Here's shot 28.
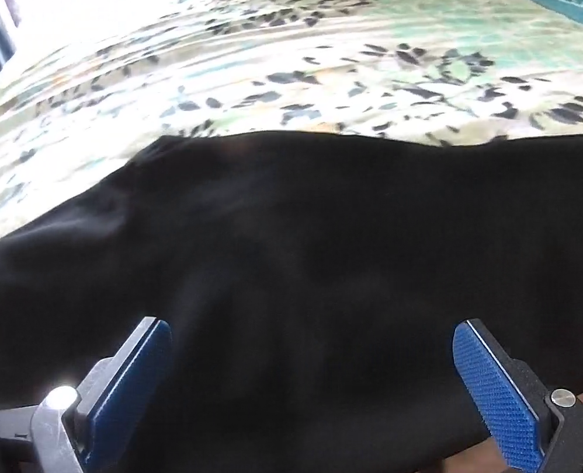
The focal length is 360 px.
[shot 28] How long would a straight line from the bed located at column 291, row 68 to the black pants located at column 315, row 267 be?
approximately 0.284 metres
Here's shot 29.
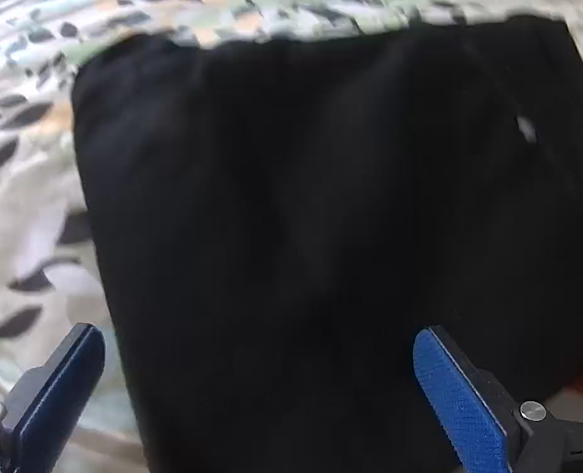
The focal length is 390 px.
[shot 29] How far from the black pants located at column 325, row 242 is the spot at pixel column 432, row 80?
approximately 0.090 metres
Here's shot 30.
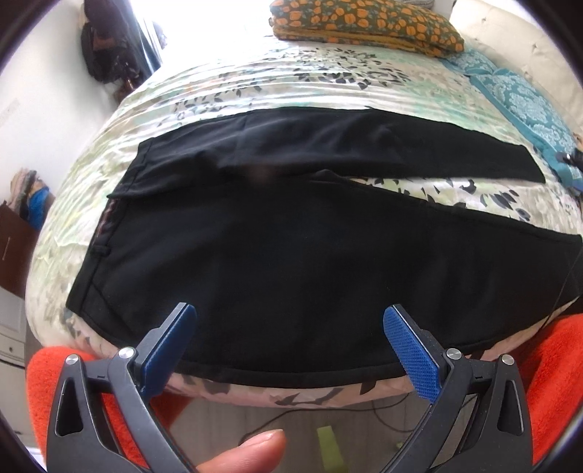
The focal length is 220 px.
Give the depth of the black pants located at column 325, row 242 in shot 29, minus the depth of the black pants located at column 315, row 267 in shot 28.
-0.056 metres
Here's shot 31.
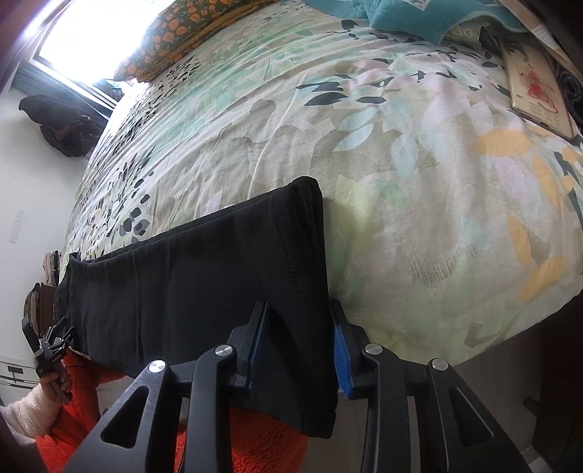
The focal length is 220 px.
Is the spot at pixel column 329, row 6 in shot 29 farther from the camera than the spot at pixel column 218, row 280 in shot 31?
yes
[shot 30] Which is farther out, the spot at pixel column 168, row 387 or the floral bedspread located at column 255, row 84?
the floral bedspread located at column 255, row 84
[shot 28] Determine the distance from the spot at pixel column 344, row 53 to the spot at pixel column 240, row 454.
approximately 0.425 metres
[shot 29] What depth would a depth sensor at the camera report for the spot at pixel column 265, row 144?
approximately 0.148 metres
